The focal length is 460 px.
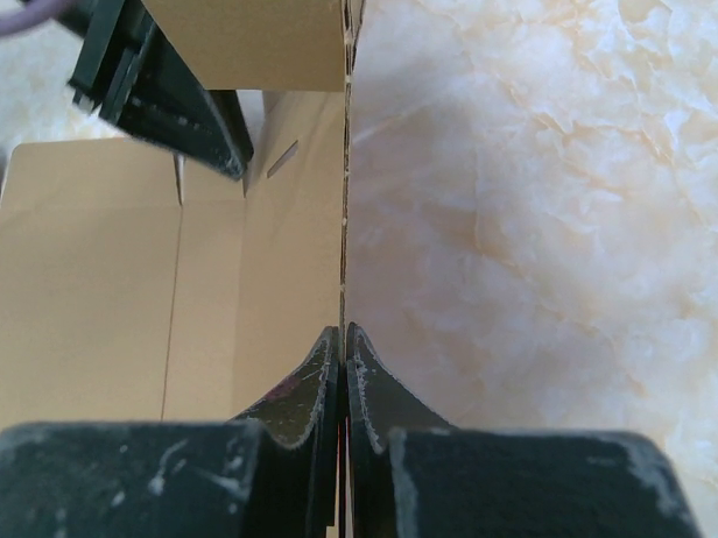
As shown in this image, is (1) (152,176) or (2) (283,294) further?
(1) (152,176)

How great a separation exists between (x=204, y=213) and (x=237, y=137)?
8.0 centimetres

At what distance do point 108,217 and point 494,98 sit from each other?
0.996 feet

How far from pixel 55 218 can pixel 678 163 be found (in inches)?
17.88

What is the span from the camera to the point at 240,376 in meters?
0.320

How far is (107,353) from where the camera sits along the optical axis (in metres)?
0.332

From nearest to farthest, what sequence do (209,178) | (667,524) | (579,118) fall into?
1. (667,524)
2. (579,118)
3. (209,178)

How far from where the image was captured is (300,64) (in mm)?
161

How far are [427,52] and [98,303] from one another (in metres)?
0.309

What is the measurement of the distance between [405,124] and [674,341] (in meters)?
0.227

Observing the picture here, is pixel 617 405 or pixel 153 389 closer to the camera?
pixel 617 405

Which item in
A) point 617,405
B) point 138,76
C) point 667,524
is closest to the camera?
point 667,524

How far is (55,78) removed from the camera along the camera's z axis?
1.339 feet

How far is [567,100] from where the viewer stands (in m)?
0.313

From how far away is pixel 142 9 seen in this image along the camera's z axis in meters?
0.229

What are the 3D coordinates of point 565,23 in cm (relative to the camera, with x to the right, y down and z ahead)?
(14.5, -17.3, 32.1)

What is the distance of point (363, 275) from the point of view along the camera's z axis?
0.323 meters

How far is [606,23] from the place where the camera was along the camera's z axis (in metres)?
0.316

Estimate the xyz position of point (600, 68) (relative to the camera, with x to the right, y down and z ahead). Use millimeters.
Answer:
(165, -137, 312)

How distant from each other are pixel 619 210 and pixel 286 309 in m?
0.225

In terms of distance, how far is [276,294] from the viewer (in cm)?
30.3

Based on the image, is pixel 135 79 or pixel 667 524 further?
pixel 135 79

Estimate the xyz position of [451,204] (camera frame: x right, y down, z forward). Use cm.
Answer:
(6.4, -4.5, 31.8)
